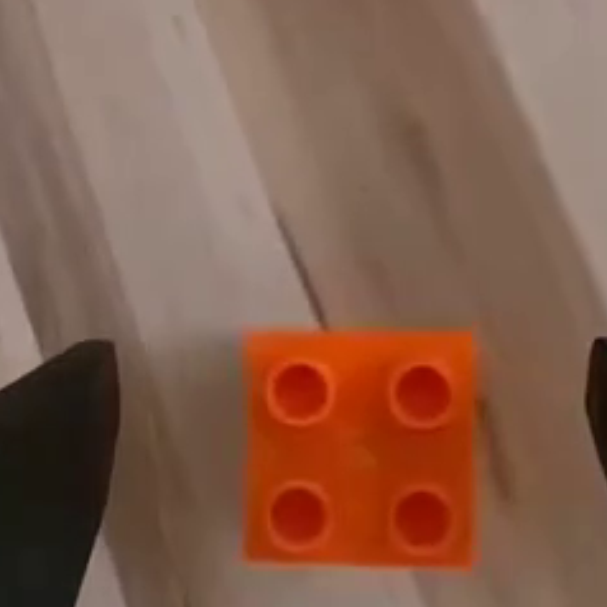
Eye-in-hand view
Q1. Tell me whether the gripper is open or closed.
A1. Open.

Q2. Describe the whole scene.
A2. An orange toy block with four hollow round studs sits on a surface with a wood-plank pattern in light and brown tones. Dark gripper fingertips are visible at the left and right edges of the photo, on either side of the block.

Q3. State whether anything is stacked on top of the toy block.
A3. Nothing is stacked on it.

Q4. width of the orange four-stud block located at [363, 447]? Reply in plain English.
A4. The orange four-stud block located at [363, 447]: about 30 mm.

